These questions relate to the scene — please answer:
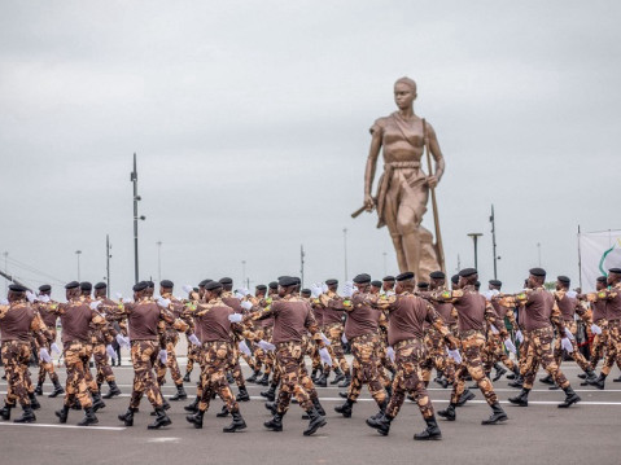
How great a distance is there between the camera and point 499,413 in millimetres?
13035

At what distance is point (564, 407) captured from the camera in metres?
14.9

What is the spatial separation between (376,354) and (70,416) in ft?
17.7

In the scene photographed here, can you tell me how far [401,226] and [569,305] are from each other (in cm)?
806

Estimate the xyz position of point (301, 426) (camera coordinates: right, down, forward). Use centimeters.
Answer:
(-14, 294, 1346)

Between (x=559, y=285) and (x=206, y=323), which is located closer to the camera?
(x=206, y=323)

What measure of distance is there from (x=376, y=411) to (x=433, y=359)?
1.38 metres

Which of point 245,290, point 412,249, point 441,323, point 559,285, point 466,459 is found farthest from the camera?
point 412,249

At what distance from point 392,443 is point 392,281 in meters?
6.07

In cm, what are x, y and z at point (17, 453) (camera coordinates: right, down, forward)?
(-366, 277, 1109)

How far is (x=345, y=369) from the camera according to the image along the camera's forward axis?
18.9 meters

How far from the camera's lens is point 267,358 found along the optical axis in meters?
19.7

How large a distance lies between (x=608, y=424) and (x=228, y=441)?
5.39 meters

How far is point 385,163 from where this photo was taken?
86.4 feet

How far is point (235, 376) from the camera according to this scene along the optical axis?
17.2 metres

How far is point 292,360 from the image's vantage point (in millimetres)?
12592

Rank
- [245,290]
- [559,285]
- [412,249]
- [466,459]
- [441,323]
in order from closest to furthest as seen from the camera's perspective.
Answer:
[466,459]
[441,323]
[245,290]
[559,285]
[412,249]

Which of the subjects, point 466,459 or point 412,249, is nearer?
point 466,459

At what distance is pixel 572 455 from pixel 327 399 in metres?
7.59

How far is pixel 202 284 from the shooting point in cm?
1871

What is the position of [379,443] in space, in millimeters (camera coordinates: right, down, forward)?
(884, 2721, 11488)

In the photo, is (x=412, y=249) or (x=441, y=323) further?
(x=412, y=249)

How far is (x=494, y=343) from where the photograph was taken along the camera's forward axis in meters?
18.7
